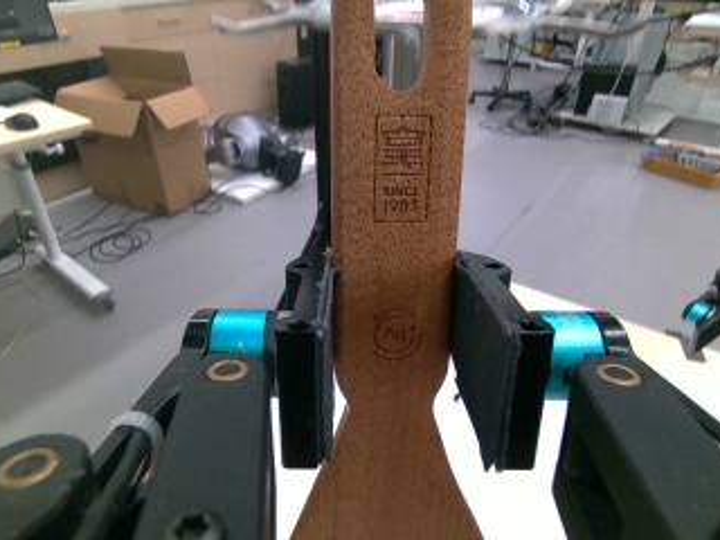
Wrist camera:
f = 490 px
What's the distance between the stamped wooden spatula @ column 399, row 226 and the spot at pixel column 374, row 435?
roughly 1.6 inches
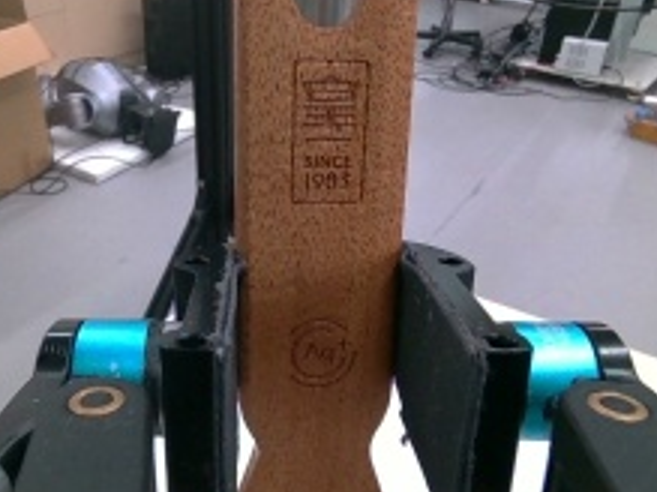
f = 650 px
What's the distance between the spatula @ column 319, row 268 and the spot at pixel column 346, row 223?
roughly 0.3 inches
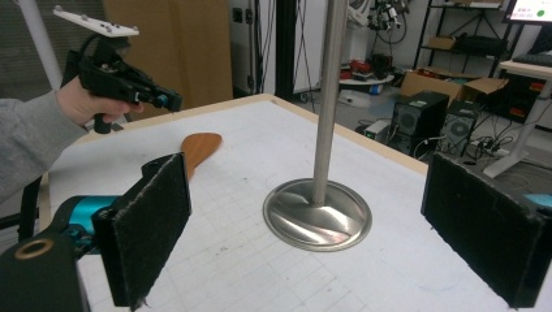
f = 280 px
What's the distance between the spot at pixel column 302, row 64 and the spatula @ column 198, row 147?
roughly 77.2 inches
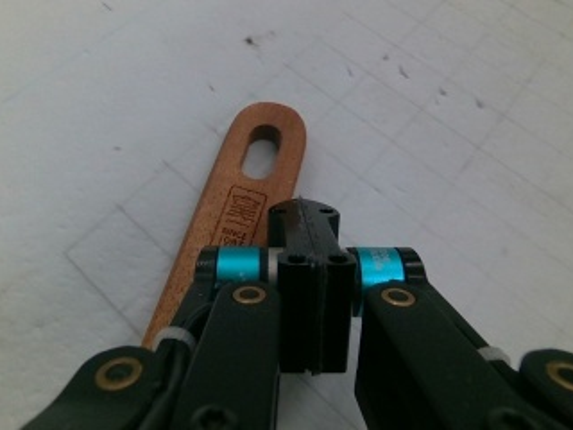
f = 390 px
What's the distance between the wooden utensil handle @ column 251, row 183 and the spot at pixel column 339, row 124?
roughly 1.7 inches
